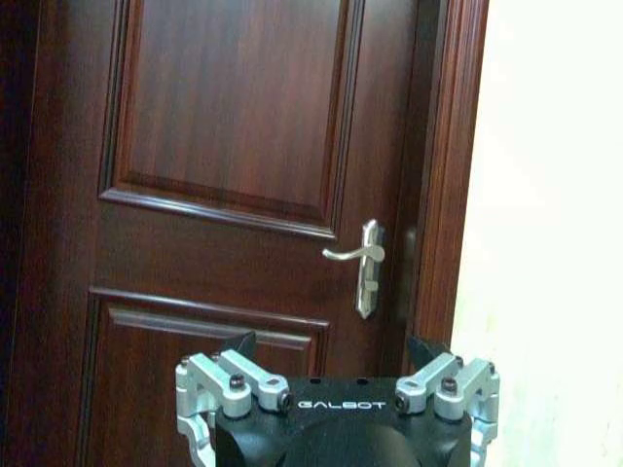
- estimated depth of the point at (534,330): 0.58 metres
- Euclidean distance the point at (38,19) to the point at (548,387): 1.04 metres
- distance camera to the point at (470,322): 0.57 metres
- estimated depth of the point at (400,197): 0.62 metres
